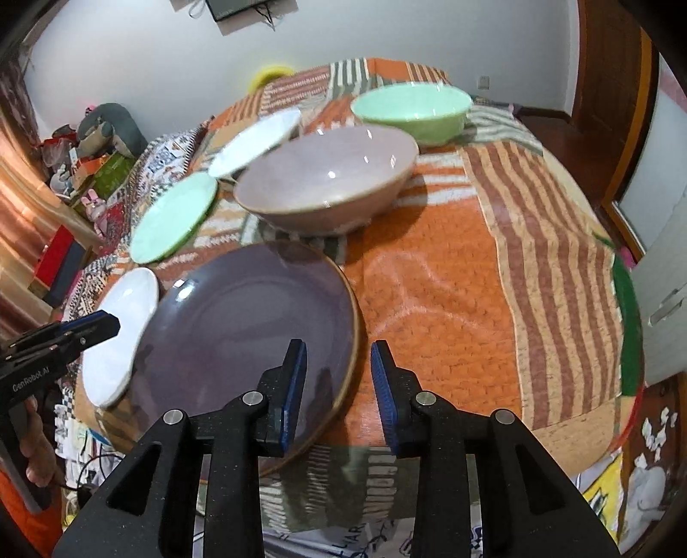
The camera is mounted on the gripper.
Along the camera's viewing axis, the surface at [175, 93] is 1010 mm out.
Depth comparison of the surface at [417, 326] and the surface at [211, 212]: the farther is the surface at [211, 212].
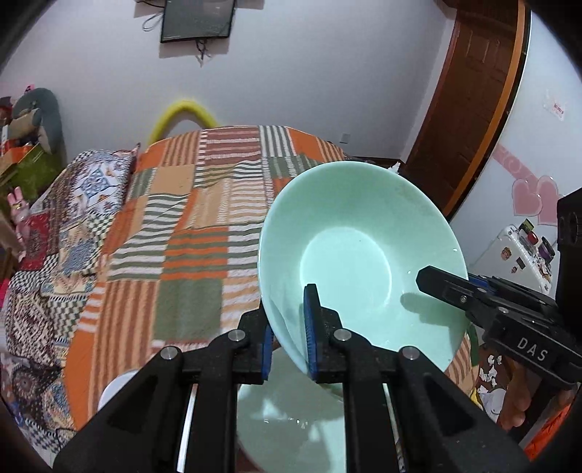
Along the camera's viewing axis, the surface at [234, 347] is 70 mm out.
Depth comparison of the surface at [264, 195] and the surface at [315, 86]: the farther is the surface at [315, 86].
